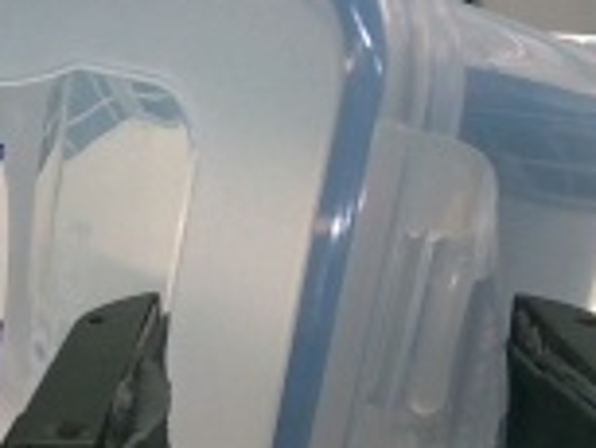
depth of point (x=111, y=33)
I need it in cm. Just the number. 14.0
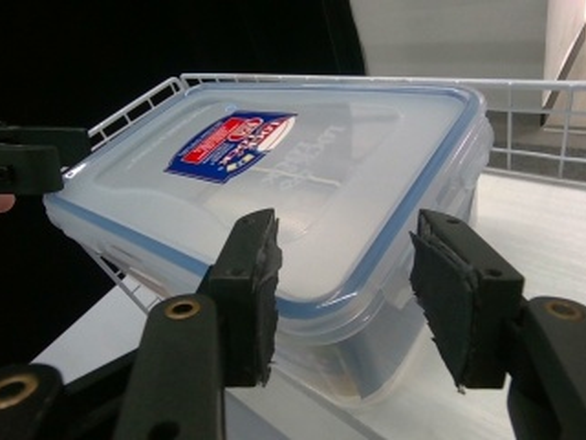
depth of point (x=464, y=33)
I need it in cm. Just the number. 143.6
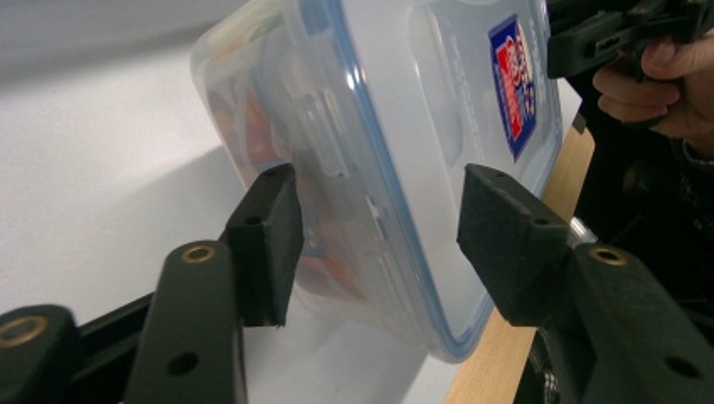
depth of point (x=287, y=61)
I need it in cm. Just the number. 9.1
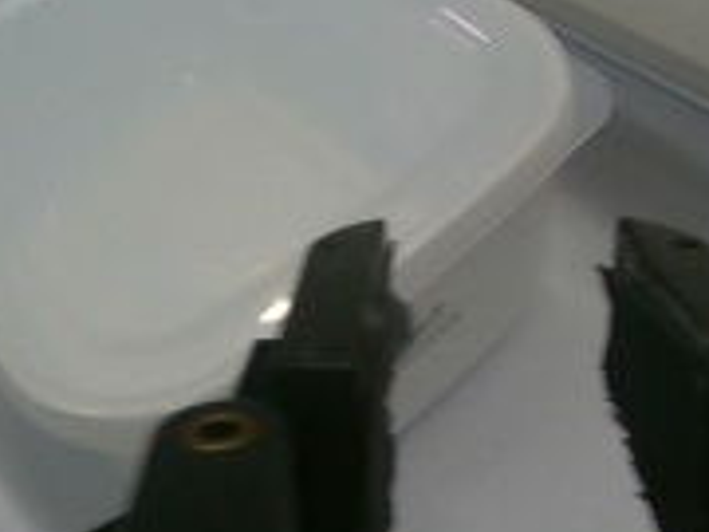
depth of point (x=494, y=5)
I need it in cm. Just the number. 16.3
